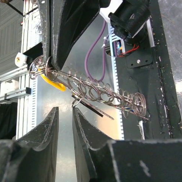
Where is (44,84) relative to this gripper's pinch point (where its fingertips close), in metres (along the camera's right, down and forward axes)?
(-0.174, -0.044, 0.521)

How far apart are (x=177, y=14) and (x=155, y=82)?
0.198m

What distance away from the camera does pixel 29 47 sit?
30.32 inches

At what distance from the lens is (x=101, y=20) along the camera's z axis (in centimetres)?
59.6

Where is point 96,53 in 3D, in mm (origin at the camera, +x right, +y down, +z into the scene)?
(17, -132, 578)

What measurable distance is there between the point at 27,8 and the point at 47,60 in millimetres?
888

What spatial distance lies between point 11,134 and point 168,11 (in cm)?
92.9

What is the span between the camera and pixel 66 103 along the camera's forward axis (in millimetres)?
592

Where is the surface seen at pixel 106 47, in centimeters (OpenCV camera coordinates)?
(5.0, -14.6, 56.1)

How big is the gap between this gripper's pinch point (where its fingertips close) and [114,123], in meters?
0.370

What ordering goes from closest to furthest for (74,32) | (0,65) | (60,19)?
(60,19)
(74,32)
(0,65)

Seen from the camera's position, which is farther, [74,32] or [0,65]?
[0,65]

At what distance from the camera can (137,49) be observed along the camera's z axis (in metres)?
0.504

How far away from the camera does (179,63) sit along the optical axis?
0.455 meters

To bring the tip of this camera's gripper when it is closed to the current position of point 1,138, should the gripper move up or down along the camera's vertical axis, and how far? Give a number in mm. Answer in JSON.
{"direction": "down", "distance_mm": 253}

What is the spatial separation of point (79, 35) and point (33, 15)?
30.91 inches

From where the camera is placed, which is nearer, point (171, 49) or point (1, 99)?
point (171, 49)

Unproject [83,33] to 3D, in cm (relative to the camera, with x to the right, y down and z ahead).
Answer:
(-2.8, -21.6, 61.9)

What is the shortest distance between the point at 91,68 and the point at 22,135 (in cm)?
41.4

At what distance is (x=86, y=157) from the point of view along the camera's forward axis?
4.7 centimetres

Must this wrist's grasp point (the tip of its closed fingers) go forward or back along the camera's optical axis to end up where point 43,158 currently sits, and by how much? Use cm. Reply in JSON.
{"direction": "back", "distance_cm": 9.7}

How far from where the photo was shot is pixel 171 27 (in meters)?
0.483

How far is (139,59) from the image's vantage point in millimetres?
495

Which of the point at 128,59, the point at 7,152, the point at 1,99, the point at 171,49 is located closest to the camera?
the point at 7,152

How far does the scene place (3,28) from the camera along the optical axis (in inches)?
98.24

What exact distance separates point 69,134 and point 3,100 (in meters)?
0.424
